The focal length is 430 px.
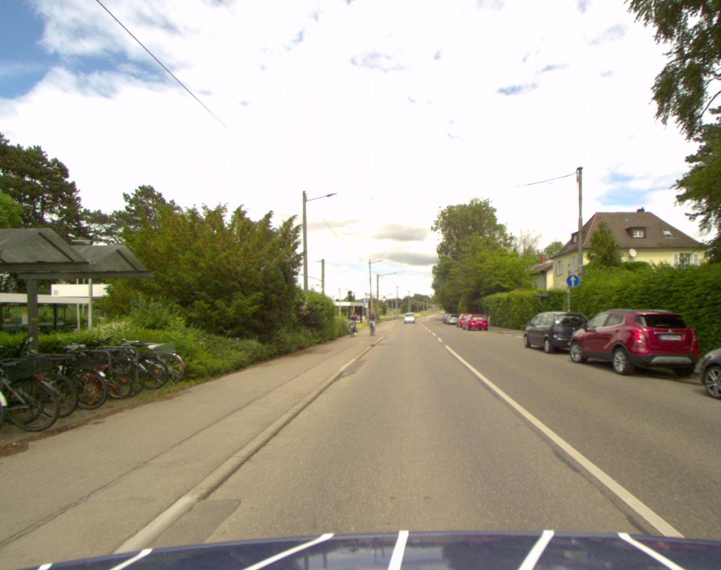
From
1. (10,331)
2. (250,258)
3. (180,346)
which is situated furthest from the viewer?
(10,331)

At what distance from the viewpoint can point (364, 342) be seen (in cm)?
2359

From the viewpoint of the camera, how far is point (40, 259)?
6642mm

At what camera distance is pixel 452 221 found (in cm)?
7586

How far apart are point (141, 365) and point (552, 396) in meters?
8.31

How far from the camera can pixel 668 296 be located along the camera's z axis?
529 inches

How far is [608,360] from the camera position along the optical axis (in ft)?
34.2

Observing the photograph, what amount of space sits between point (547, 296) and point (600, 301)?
37.5 feet

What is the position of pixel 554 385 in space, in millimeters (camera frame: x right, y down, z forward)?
(4458, 2287, 9254)

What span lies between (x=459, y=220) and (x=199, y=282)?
210 ft

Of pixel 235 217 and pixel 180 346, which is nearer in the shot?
pixel 180 346

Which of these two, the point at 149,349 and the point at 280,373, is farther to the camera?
the point at 280,373

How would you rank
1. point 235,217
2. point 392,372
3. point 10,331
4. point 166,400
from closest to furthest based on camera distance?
point 166,400 < point 392,372 < point 235,217 < point 10,331

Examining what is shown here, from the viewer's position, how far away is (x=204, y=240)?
14669 millimetres

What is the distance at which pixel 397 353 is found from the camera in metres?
17.6

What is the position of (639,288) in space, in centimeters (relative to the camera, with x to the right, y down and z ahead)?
(1074, 14, 1543)

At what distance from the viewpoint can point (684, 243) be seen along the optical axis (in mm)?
38200

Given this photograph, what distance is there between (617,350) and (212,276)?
1155cm

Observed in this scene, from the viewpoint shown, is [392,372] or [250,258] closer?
[392,372]

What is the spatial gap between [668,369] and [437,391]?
5.43 metres

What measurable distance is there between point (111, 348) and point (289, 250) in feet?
24.6

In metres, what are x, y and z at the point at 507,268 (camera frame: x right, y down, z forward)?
(17.61, -1.91, 49.68)

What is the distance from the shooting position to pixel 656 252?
37956mm
